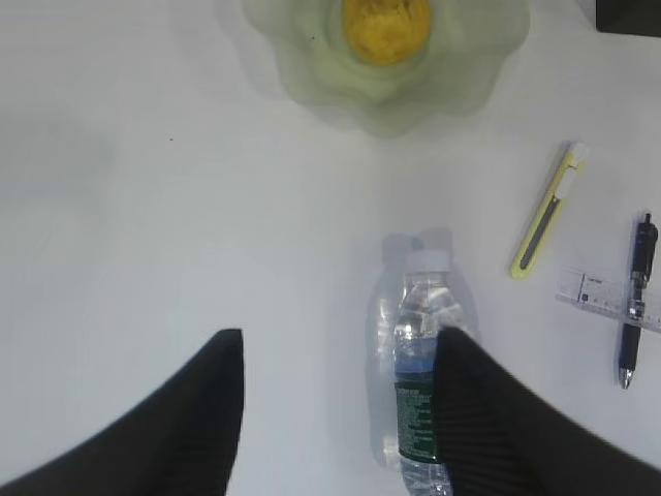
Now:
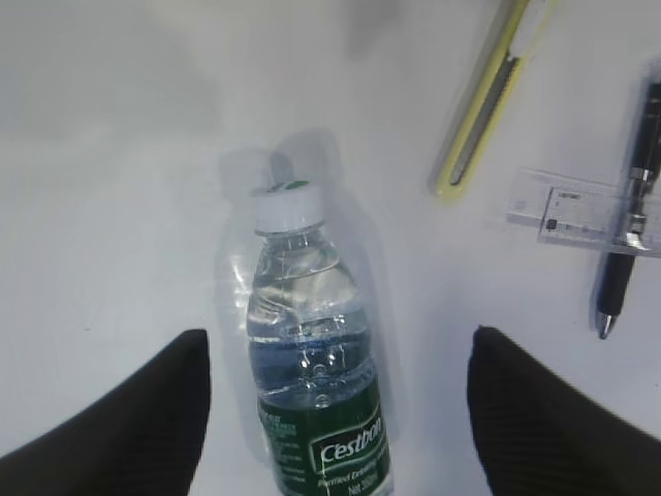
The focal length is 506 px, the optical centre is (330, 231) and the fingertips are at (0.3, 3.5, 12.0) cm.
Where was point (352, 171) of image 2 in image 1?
[458, 254]
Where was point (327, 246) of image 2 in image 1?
[449, 288]
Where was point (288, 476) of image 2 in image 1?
[419, 437]
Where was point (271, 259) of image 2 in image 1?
[415, 290]
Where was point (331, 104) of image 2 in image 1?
[449, 214]
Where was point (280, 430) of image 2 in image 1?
[418, 400]
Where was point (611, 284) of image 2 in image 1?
[627, 346]
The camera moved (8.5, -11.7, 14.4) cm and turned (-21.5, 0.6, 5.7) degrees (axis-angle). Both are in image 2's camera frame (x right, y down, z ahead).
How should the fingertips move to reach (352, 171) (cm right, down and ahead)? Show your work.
In image 1: (458, 254)
Lens distortion: small
Corrected for the turn = (458, 254) rotated by (21.5, -0.6, -5.7) degrees = (452, 44)
Shift in y = 44 - 171 = -127 px
Pixels from centre = 44 - 231 = -187 px
Depth = (focal length * move down - pixels from centre * move ahead) / shift = (506 * (-11.7) - (-187) * 14.4) / (-127) = (-5920.2 - (-2692.8)) / (-127) = -3227.4 / (-127) = 25.4 cm
Right of the camera = (x - centre x) * depth / focal length = (352 - 330) * 25.4 / 506 = 1.1 cm
Down from the camera = (y - centre y) * depth / focal length = (171 - 231) * 25.4 / 506 = -3.0 cm
From the fingertips = (right, down, depth) - fingertips = (1.1, -3.0, 25.4) - (0.3, 3.5, 12.0) = (0.8, -6.5, 13.4) cm
Between the fingers? no
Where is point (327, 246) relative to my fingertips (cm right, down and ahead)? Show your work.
In image 1: (449, 288)
Lens distortion: small
Corrected for the turn = (449, 288) rotated by (21.5, -0.6, -5.7) degrees = (443, 83)
Shift in y = 83 - 246 = -163 px
Pixels from centre = 83 - 231 = -148 px
Depth = (focal length * move down - pixels from centre * move ahead) / shift = (506 * (-11.7) - (-148) * 14.4) / (-163) = (-5920.2 - (-2131.2)) / (-163) = -3789 / (-163) = 23.2 cm
Right of the camera = (x - centre x) * depth / focal length = (327 - 330) * 23.2 / 506 = -0.1 cm
Down from the camera = (y - centre y) * depth / focal length = (246 - 231) * 23.2 / 506 = 0.7 cm
From the fingertips = (right, down, depth) - fingertips = (-0.1, 0.7, 23.2) - (0.3, 3.5, 12.0) = (-0.4, -2.8, 11.2) cm
Between the fingers? no
